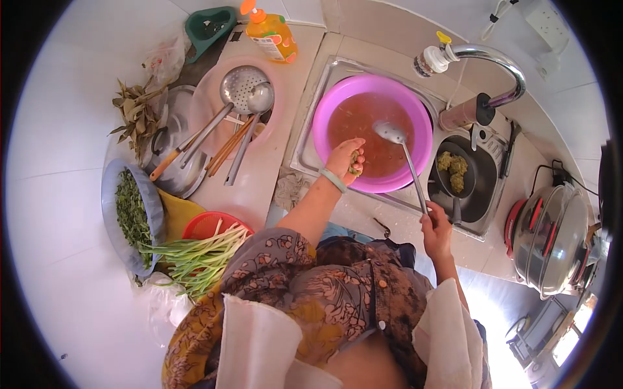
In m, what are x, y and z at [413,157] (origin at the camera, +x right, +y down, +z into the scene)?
(0.306, -0.095, 0.525)

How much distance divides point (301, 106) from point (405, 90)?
31.7 centimetres

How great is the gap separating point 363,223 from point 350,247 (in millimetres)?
195

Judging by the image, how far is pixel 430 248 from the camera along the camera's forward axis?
34.9 cm

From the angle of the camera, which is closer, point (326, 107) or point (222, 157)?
point (222, 157)

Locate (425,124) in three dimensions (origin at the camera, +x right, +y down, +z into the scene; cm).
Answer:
(33.8, -19.0, 48.9)

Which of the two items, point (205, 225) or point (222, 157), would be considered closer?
point (222, 157)

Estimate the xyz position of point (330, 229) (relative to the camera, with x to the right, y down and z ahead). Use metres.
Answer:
(0.080, 0.153, 0.763)

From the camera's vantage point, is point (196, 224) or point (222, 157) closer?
point (222, 157)

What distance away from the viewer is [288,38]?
0.398 metres

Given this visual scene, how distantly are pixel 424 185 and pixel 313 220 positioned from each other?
0.367 metres

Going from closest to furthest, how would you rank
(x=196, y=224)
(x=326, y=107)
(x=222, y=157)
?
(x=222, y=157), (x=326, y=107), (x=196, y=224)

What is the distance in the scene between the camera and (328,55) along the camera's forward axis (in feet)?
1.651

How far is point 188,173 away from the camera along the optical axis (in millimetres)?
600

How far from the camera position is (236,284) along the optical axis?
222 mm

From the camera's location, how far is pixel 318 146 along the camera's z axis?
55.7cm

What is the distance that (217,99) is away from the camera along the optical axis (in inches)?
21.05

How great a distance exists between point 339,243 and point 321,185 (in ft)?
0.414

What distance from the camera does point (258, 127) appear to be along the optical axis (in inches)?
21.66

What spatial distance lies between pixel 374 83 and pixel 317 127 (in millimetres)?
235

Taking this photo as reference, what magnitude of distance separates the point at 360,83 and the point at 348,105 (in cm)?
8.3

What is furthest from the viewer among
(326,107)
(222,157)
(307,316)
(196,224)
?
(196,224)

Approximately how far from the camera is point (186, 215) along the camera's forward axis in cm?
60.9
